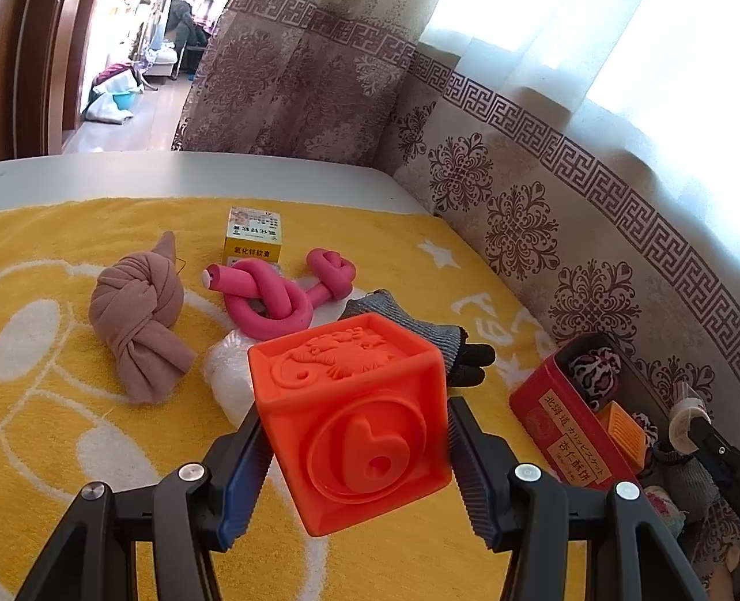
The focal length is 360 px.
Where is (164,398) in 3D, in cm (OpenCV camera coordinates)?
(-12.1, 5.7, 17.8)

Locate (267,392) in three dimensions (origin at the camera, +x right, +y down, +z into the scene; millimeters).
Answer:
(-27, 24, 88)

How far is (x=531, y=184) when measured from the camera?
39.9 centimetres

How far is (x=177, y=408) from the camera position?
17.9 cm

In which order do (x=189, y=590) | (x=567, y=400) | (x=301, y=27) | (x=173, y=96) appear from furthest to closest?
(x=173, y=96) > (x=301, y=27) > (x=567, y=400) > (x=189, y=590)

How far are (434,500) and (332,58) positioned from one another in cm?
58.6

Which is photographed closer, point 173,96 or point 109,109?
point 109,109

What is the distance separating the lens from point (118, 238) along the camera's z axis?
25.7cm

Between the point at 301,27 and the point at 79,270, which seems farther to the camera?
the point at 301,27

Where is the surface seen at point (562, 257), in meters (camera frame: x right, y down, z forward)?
(0.246, -0.056, 0.405)

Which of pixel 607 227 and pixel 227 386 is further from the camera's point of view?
pixel 607 227

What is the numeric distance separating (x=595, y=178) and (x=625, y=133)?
0.230 feet

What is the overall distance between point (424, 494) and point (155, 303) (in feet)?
0.593

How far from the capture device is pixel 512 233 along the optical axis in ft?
1.434

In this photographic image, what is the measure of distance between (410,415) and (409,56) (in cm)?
58.2

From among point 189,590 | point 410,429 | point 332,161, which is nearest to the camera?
point 189,590

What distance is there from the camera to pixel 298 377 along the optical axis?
0.308ft

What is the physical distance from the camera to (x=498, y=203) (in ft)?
1.521

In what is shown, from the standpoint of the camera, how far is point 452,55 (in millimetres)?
491

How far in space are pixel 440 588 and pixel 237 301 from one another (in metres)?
0.213

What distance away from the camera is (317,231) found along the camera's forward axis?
1.260ft

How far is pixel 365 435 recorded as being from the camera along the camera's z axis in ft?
0.290

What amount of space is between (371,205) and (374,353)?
0.426 metres
